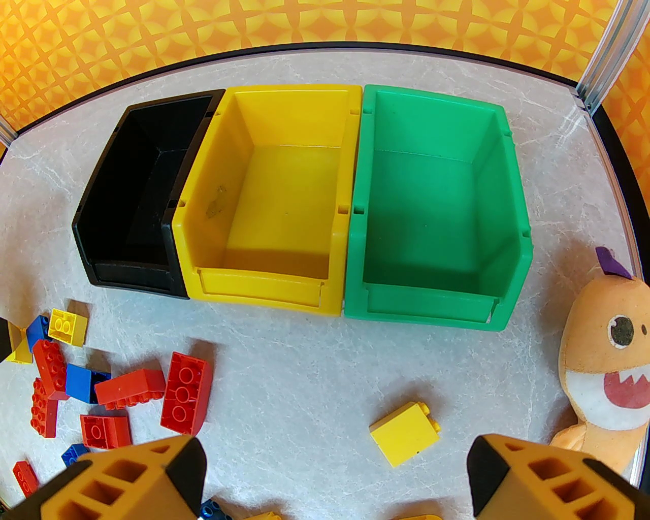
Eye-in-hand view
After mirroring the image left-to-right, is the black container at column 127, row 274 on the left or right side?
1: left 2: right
2
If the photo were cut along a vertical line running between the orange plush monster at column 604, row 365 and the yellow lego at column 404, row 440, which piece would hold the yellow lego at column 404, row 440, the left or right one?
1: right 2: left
2
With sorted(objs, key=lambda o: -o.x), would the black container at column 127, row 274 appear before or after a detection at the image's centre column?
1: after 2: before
1
